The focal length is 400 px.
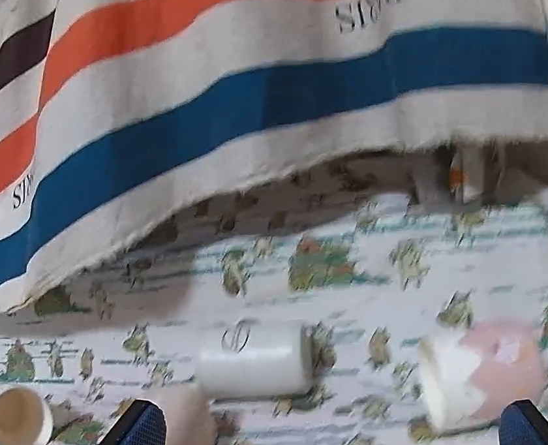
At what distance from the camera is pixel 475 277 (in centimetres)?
38.8

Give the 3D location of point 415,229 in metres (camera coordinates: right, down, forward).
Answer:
(0.151, 0.005, 0.412)

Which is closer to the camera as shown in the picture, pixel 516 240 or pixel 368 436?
pixel 368 436

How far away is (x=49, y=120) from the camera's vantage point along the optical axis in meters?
0.377

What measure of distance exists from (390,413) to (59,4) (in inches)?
22.60

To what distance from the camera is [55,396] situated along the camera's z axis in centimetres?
46.7

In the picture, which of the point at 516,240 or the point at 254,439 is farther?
the point at 516,240

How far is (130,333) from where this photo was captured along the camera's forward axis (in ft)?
1.608

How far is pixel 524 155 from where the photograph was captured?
448 millimetres

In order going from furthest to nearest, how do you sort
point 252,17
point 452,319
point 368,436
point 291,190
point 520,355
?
1. point 291,190
2. point 452,319
3. point 252,17
4. point 368,436
5. point 520,355

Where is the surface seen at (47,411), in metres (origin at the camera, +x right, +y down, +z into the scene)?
(-0.264, 0.195, 0.363)

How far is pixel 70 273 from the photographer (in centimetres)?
39.2

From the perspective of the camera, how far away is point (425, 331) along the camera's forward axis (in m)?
0.399

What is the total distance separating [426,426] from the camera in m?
0.288

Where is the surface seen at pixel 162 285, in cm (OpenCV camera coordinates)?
(-13.9, 7.4, 47.9)

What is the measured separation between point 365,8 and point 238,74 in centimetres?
17.1

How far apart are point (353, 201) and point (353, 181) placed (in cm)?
5.9

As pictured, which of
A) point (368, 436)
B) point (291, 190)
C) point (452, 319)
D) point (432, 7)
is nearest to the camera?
point (368, 436)

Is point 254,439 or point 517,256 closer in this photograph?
point 254,439

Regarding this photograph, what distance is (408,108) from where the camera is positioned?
356 mm

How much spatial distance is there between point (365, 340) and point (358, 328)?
16mm

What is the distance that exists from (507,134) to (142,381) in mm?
502

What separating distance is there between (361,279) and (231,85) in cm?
24.5
